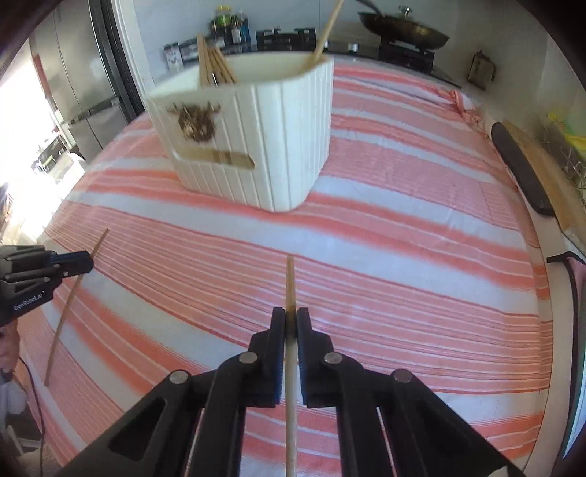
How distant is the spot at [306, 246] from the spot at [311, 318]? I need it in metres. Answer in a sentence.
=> A string stretched from the spot at [311, 318] to the spot at [306, 246] would measure 0.062 m.
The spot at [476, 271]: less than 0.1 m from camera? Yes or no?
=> No.
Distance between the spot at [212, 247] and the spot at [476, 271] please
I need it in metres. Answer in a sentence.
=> The actual distance between the spot at [212, 247] and the spot at [476, 271] is close to 0.261 m.
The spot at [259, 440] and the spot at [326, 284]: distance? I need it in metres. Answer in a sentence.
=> The Euclidean distance from the spot at [259, 440] to the spot at [326, 284] measures 0.132 m.
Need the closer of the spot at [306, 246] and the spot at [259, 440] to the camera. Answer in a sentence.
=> Between the spot at [306, 246] and the spot at [259, 440], the one more in the foreground is the spot at [259, 440].
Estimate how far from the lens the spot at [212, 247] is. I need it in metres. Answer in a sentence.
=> From the look of it, the spot at [212, 247] is 0.198 m from the camera.
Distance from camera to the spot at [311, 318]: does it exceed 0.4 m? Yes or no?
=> No.
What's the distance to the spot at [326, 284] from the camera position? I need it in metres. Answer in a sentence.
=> Looking through the camera, the spot at [326, 284] is about 0.175 m away.
